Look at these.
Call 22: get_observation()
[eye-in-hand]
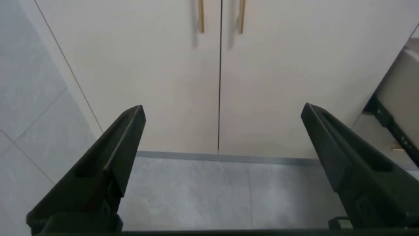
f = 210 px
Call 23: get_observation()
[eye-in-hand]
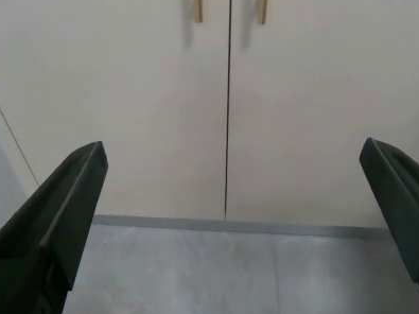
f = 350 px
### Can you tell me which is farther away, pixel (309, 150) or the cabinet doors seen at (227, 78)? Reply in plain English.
That's pixel (309, 150).

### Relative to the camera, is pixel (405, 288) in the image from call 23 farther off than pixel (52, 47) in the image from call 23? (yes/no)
Yes.

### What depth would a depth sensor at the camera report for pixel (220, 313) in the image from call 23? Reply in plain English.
Pixel (220, 313) in the image from call 23 sits about 70.9 cm away.

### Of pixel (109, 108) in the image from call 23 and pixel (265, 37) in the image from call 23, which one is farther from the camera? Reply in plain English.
I think pixel (109, 108) in the image from call 23.

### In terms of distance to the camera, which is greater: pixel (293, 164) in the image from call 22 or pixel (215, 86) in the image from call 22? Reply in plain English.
Pixel (293, 164) in the image from call 22, I'd say.

